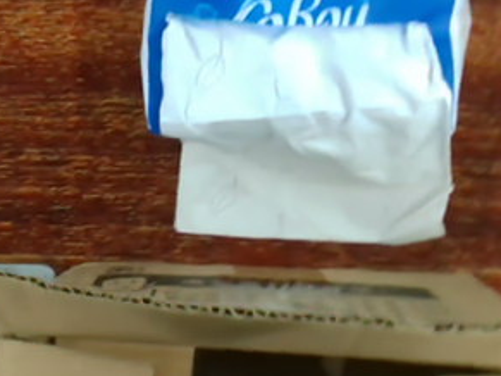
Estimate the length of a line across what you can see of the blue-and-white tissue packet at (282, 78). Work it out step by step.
Physical span ≈ 14.2 cm
Endpoints: (144, 72), (457, 87)
Apparent span = √((457 − 144)² + (87 − 72)²) = 313 px
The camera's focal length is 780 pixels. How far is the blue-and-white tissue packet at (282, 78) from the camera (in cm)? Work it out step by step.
Depth = focal length × physical span / apparent span = 780 × 14.2 / 313 = 35.4 cm
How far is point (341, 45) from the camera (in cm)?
34.6
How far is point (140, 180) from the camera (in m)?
0.405
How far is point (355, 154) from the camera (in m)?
0.366
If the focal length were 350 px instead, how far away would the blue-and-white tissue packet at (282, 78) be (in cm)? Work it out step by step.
Depth = focal length × physical span / apparent span = 350 × 14.2 / 313 = 15.9 cm
